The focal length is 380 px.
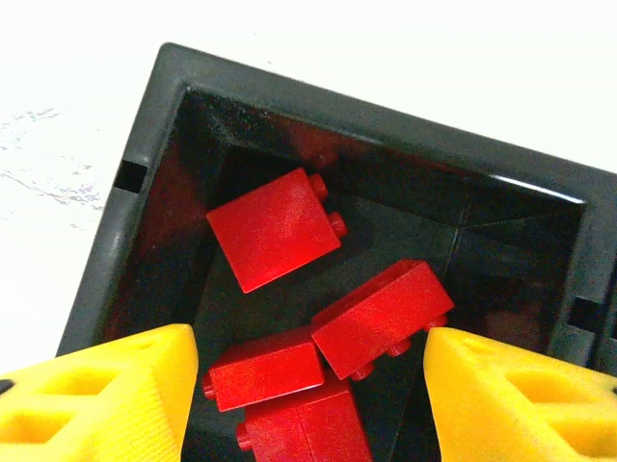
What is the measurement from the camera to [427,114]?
0.171 m

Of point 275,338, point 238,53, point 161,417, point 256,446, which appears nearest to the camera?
point 161,417

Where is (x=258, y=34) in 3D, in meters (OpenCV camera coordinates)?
(-0.023, -0.091, 0.175)

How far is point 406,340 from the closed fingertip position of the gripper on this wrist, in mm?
51

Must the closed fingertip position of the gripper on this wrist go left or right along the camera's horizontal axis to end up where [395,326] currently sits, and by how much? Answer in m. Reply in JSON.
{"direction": "right", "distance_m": 0.029}

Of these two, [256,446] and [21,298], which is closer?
[256,446]

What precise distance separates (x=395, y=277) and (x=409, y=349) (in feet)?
0.154

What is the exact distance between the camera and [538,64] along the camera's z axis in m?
0.171

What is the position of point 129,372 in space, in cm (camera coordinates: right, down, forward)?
(-3.3, 2.6, 6.9)

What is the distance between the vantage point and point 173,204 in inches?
4.16

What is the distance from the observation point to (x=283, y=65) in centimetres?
17.4

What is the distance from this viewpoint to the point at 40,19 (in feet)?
0.580

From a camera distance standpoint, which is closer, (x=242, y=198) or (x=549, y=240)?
(x=549, y=240)

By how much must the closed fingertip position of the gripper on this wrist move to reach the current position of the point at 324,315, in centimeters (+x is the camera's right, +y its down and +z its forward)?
(0.6, 0.4, 5.3)

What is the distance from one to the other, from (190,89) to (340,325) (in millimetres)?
88

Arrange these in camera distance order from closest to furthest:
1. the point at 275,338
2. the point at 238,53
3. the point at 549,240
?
the point at 549,240 → the point at 275,338 → the point at 238,53

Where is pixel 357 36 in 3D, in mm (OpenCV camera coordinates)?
(23, -90, 174)

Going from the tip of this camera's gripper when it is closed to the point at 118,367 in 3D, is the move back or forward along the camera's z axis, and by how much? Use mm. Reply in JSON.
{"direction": "back", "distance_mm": 24}

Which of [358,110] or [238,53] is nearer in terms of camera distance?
[358,110]

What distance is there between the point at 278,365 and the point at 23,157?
0.497ft

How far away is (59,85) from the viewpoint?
0.175 meters

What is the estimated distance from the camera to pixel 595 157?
16.9cm

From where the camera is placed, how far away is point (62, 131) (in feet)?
0.568

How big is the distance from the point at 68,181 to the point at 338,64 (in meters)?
0.135

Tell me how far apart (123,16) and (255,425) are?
188mm

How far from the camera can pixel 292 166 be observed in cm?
14.4

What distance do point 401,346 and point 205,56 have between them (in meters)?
0.109
